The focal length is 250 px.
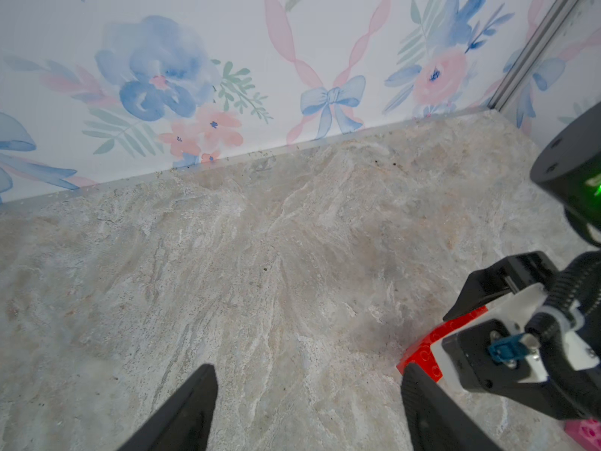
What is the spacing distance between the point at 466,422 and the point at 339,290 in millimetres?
312

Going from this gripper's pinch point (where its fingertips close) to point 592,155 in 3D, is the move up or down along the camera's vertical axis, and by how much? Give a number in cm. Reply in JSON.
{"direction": "up", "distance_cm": 8.3}

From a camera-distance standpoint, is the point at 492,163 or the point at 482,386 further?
the point at 492,163

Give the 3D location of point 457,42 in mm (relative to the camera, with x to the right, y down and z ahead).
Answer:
(331, -359, 522)

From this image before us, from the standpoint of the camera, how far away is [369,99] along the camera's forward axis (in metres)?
0.548

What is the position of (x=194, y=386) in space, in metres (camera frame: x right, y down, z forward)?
(-0.033, 0.047, 0.079)

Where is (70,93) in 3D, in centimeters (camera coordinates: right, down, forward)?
(-32.0, -17.3, 36.9)

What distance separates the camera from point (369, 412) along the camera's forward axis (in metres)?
0.292

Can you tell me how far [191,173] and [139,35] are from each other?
199 mm

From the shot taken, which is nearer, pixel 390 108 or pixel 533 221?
pixel 533 221

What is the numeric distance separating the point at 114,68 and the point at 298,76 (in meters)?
0.278

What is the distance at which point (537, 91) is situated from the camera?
1.960 feet

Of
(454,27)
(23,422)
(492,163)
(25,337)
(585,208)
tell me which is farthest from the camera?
(492,163)

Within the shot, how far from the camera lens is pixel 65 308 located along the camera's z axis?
0.348 metres

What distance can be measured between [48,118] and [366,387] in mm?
561

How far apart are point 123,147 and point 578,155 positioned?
21.88 inches

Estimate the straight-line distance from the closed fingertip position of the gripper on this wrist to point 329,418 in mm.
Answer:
253

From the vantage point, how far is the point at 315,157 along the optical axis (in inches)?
20.52

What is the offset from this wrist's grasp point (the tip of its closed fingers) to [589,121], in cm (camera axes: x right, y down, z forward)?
(15.6, -10.6, 3.9)

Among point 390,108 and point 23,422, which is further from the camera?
point 390,108

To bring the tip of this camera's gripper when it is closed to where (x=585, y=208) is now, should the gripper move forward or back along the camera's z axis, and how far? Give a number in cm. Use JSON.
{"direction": "forward", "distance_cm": 2.9}

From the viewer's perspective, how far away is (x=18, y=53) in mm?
324

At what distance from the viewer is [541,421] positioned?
0.289 m

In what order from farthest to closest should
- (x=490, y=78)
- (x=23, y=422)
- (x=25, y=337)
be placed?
(x=490, y=78) → (x=25, y=337) → (x=23, y=422)

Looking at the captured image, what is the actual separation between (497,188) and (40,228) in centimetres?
81.1

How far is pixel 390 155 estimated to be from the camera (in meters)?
0.536

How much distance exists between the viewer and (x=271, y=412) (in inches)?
11.46
